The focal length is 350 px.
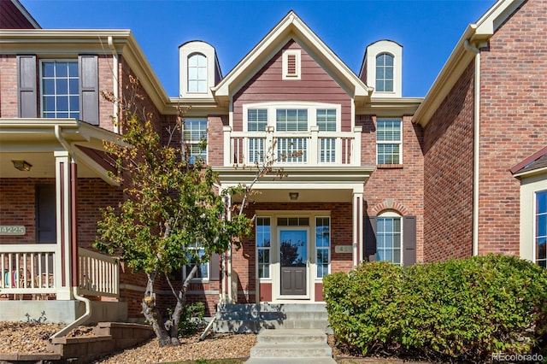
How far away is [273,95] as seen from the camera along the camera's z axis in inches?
424

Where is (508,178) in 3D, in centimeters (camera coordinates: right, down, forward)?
(519, -9, 774)

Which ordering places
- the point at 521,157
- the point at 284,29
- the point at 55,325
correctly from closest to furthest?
the point at 55,325 → the point at 521,157 → the point at 284,29

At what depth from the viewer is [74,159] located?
702cm

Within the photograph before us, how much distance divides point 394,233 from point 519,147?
4.44 m

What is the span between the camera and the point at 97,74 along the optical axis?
29.1ft

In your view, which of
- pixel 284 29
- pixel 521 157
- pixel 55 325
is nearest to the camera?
pixel 55 325

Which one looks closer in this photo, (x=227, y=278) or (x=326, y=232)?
(x=227, y=278)

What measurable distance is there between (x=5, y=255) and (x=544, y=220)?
36.1 feet

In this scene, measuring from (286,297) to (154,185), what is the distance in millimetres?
5866

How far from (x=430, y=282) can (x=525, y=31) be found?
6.21 metres

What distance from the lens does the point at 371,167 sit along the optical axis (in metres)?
9.02

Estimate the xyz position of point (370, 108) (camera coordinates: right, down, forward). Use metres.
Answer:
(3.13, -2.36, 11.29)

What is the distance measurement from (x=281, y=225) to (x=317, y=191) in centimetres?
204

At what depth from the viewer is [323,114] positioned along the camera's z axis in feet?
35.4

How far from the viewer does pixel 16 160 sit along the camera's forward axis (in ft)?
25.2

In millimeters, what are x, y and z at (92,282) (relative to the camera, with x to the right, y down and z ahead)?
(-3779, 2099, 7312)

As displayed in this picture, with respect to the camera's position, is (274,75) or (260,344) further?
(274,75)

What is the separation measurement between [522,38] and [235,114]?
24.5 feet

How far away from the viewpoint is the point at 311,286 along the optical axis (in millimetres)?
10797

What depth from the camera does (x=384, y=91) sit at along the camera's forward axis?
12211 millimetres

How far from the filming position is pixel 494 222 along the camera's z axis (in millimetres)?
7637

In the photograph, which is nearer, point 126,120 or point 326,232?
point 126,120
